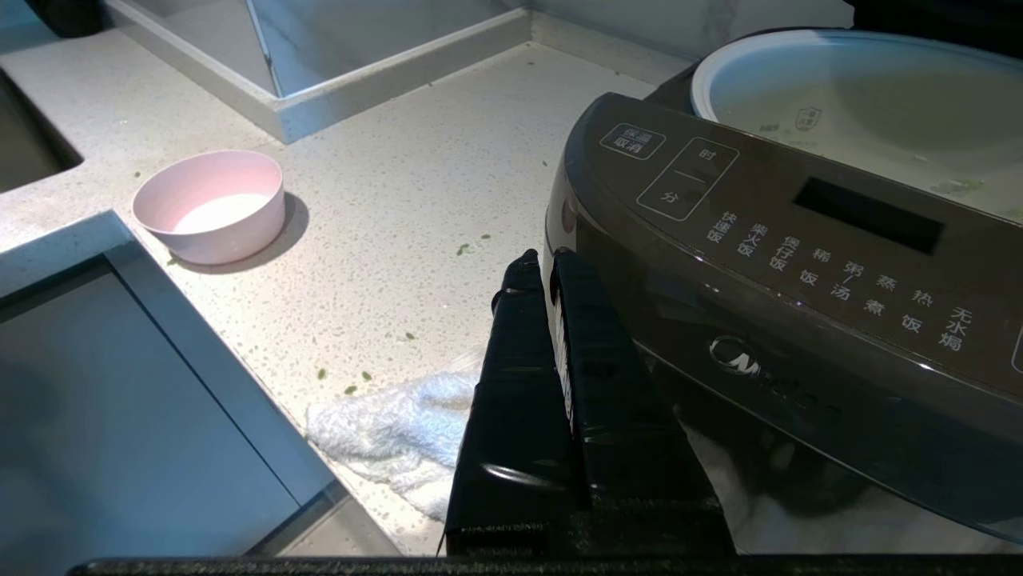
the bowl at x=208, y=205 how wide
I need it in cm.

11.6 cm

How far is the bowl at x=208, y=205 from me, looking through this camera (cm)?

47.8 cm

